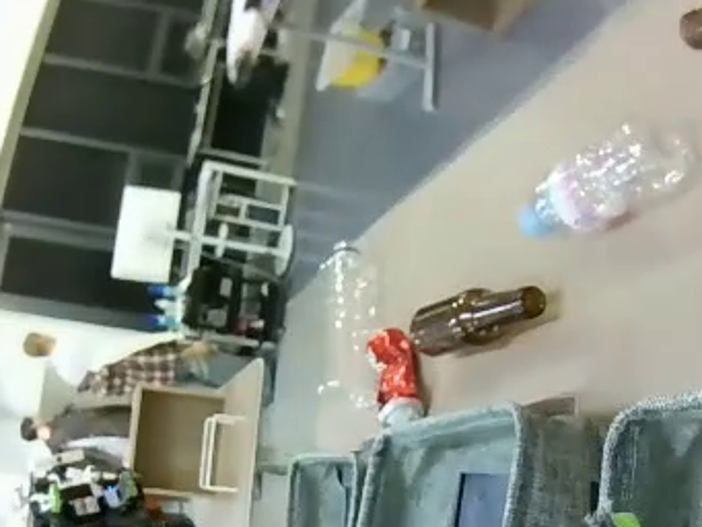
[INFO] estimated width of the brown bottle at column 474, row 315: 52 millimetres
